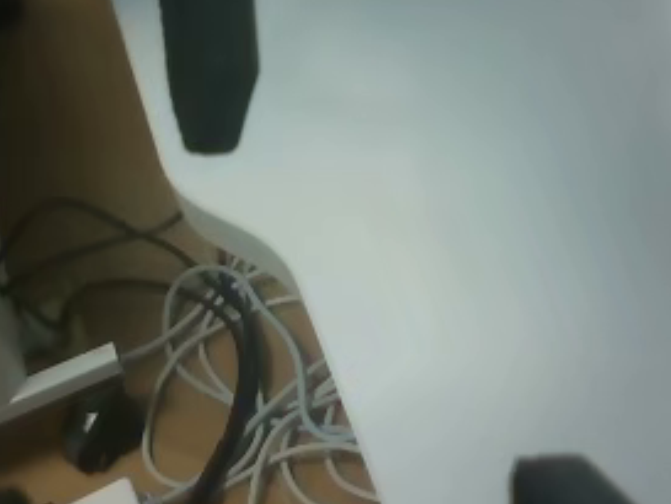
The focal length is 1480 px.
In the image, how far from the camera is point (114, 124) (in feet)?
4.96

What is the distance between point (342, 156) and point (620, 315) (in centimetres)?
9.7

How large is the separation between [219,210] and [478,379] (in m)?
0.10

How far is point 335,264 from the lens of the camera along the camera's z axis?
0.39 metres

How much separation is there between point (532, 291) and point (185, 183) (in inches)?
4.30

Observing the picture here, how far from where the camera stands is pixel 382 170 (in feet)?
1.35

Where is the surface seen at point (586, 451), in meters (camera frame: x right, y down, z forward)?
(0.055, 0.044, 0.337)

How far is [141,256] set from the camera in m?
1.37

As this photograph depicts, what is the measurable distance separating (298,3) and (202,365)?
84.7 cm

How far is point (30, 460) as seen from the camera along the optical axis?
4.179ft

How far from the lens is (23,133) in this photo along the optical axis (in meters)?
1.53

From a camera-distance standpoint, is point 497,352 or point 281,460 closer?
point 497,352

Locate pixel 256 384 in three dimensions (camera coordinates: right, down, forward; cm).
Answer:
(-6.7, 11.3, 127.2)

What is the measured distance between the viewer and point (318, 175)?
417 mm

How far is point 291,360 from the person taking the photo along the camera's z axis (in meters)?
1.28

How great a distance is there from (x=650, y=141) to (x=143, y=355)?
3.108 feet

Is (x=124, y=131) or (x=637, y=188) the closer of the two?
(x=637, y=188)

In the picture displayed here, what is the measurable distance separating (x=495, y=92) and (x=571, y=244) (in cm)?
6.4

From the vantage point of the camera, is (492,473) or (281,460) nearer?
(492,473)

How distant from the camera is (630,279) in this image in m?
0.37

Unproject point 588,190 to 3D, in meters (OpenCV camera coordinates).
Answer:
(0.065, -0.016, 0.392)
